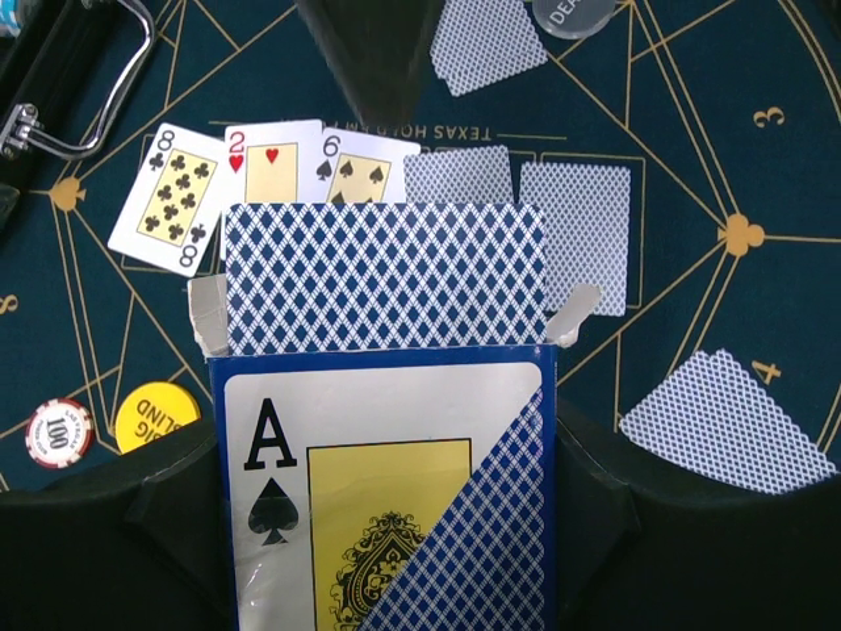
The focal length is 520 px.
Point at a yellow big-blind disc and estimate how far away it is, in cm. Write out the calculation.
Pixel: (155, 414)
Edges: (115, 428), (190, 393)
Apparent span = sqrt((190 - 115)**2 + (428 - 393)**2) = 83 px
Real span ~ 5.0 cm
Depth = focal length * real span / apparent span = 520 * 5.0 / 83 = 31.3 cm
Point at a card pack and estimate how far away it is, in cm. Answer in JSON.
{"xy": [383, 435], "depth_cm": 9.7}
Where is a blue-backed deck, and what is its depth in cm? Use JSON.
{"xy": [384, 276], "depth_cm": 10.0}
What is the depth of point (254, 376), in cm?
9.4
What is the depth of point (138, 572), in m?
0.068
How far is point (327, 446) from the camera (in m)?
0.096
